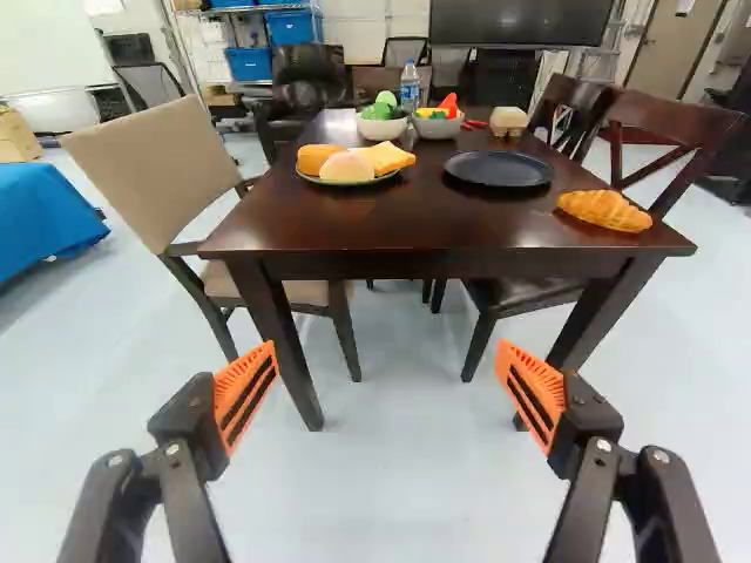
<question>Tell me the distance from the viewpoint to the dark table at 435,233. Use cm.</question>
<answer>46.4 centimeters.</answer>
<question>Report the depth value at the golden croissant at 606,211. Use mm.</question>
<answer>457 millimeters.</answer>
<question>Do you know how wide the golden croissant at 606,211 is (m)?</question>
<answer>0.068 meters.</answer>
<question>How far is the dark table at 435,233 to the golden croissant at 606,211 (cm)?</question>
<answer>28.4 centimeters.</answer>
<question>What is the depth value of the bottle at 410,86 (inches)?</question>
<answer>35.3 inches.</answer>
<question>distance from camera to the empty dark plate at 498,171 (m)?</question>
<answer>0.674 meters.</answer>
